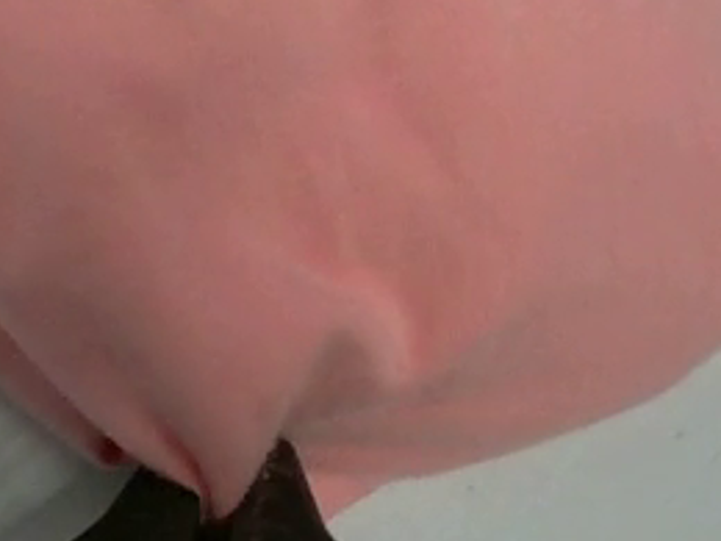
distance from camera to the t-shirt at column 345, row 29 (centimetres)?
~12.5 cm
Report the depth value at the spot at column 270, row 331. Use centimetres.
~12.3 cm
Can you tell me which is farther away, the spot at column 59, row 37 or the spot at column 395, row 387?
the spot at column 395, row 387
